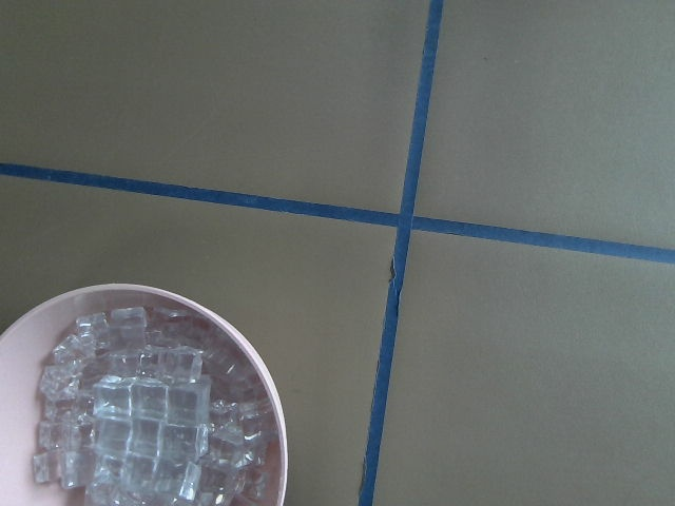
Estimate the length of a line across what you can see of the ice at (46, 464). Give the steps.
Physical size ≈ 1.9 cm
Edge pixels: (46, 451), (46, 481)
Size in pixels = 481 - 451 = 30 px
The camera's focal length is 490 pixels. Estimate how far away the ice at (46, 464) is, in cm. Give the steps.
Depth = focal length × physical size / size in pixels = 490 × 1.9 / 30 = 31.0 cm
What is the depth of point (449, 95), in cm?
37.6
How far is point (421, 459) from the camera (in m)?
0.365
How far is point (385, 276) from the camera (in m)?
0.373
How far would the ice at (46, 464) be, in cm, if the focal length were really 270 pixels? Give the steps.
Depth = focal length × physical size / size in pixels = 270 × 1.9 / 30 = 17.1 cm
